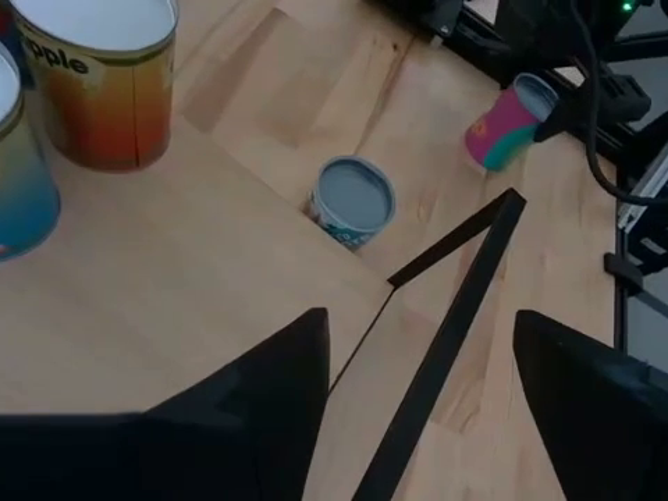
[request] how much up/down does the arm need to go, in the end effector's frame, to face the orange-red can near (x=98, y=42) straight on
Round it. Reply in plain English.
[reply] Move 8 centimetres up.
[request] sideways move needed to align with the teal-sided can near (x=351, y=206)? Round it. Reply in plain English.
[reply] Roughly 4 centimetres to the left for the teal-sided can near (x=351, y=206).
[request] How far ahead of the fingertips is the orange-red can near (x=98, y=42), measured along the gripper's pointing direction? Round it. Reply in plain English.
[reply] Roughly 12 centimetres.
[request] Along the tool's pointing axis, how far past the tip is the teal-sided can near (x=351, y=206)? Round it. Reply in plain English.
[reply] Approx. 23 centimetres.
